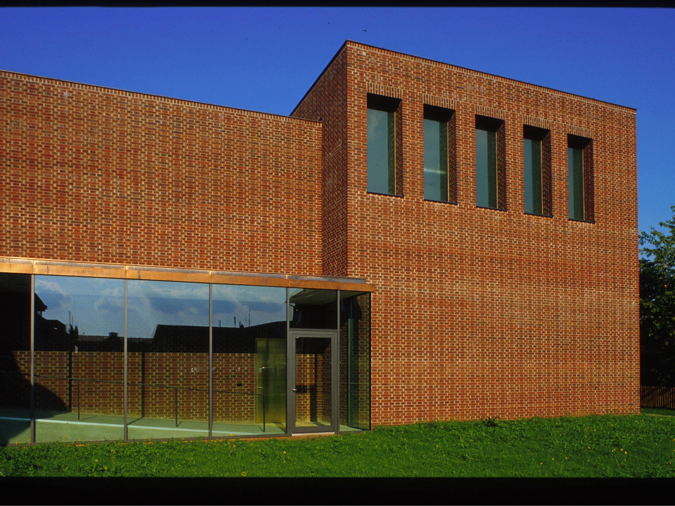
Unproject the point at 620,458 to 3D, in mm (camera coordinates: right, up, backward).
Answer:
(4972, -3604, -10540)

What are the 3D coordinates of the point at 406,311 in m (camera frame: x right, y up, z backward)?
(1.65, -1.39, -14.37)

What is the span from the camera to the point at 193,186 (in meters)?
14.4

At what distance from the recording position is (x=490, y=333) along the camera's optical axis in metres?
15.3

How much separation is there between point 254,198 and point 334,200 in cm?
200

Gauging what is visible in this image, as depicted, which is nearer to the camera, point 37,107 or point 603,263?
point 37,107

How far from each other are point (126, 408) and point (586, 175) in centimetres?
1385

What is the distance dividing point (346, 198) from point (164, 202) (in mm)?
4287

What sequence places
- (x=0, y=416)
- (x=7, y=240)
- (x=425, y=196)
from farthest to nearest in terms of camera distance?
(x=425, y=196)
(x=7, y=240)
(x=0, y=416)

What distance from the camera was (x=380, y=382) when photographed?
13711 mm

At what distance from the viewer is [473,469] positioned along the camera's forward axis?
9283 millimetres

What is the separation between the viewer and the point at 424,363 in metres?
14.4

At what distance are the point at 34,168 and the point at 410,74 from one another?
30.1 ft

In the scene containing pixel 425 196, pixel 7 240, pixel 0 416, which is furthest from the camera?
pixel 425 196

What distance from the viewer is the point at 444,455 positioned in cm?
1019

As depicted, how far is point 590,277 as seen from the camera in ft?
55.7

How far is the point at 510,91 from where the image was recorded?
1637 cm

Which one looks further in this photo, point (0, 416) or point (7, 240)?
point (7, 240)

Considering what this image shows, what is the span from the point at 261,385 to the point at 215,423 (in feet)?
3.99

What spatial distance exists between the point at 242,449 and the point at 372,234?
19.7 ft

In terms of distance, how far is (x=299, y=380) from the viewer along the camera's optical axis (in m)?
12.6

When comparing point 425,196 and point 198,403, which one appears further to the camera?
point 425,196

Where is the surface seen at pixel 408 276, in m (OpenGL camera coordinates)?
(1.73, -0.58, -14.55)
